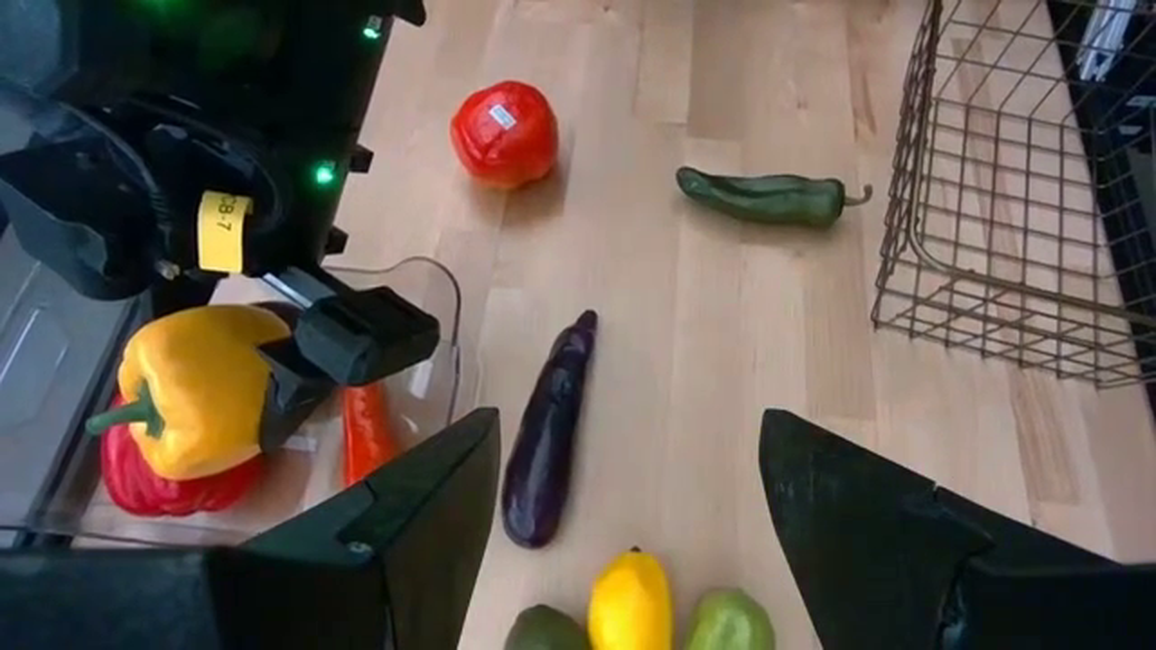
Query: Quick one: is the eggplant at pixel x=548, y=428 under 3 inches wide?
Result: Yes
Query: The yellow pepper at pixel x=199, y=383 or the eggplant at pixel x=548, y=428, farther from camera?
Result: That's the eggplant.
Query: how long is the thing, the eggplant at pixel x=548, y=428
Measure in inches. No need to be exact.
Result: I make the eggplant at pixel x=548, y=428 about 6 inches.
